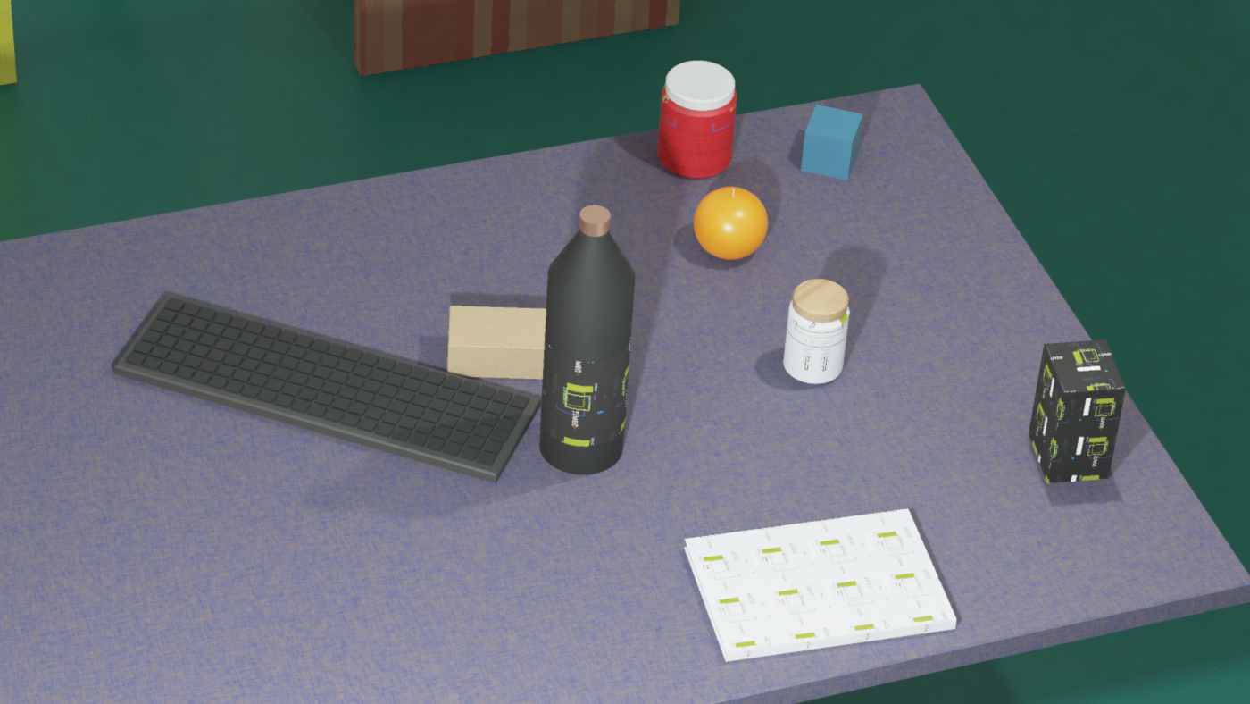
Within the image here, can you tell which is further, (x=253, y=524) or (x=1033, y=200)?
(x=1033, y=200)

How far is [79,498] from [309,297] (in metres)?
0.391

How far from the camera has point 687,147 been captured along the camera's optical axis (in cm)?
401.1

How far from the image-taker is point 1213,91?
17.921ft

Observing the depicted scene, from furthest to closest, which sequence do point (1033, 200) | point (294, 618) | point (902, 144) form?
1. point (1033, 200)
2. point (902, 144)
3. point (294, 618)

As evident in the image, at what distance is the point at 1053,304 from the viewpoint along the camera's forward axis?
3.909m

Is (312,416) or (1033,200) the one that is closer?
(312,416)

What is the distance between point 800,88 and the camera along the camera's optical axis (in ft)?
17.760

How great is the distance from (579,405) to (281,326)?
1.263 ft

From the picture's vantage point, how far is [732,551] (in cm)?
356.7

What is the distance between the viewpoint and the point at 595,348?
139.67 inches

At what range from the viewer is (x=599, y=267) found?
350.0cm

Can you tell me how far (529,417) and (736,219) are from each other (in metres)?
0.360

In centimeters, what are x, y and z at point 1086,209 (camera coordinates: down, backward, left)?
(-21.1, -522.3, -68.3)

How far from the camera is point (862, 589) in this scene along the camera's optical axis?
11.603 ft

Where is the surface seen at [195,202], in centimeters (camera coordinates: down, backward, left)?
(-21.7, -512.7, 62.4)

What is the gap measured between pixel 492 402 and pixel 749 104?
5.739 feet
